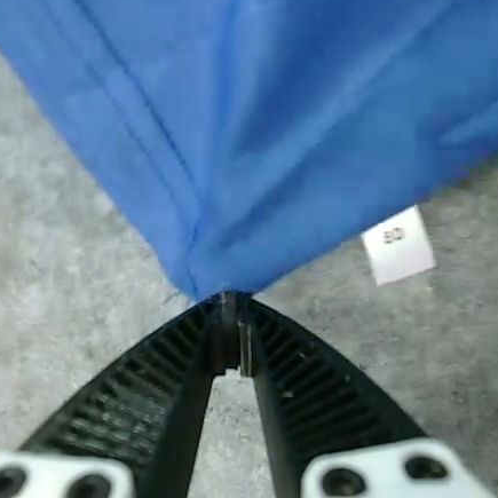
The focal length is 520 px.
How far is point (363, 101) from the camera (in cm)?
12.9
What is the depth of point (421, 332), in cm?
15.5
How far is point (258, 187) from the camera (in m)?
0.14
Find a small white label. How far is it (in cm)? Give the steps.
Location: (398, 245)
Edges: (368, 256), (427, 235)
Size in pixels = √((427 - 368)² + (256 - 235)²) = 63 px
Physical size ≈ 1.7 cm
Distance from the camera = focal length × physical size / size in pixels = 520 × 1.7 / 63 = 14.0 cm
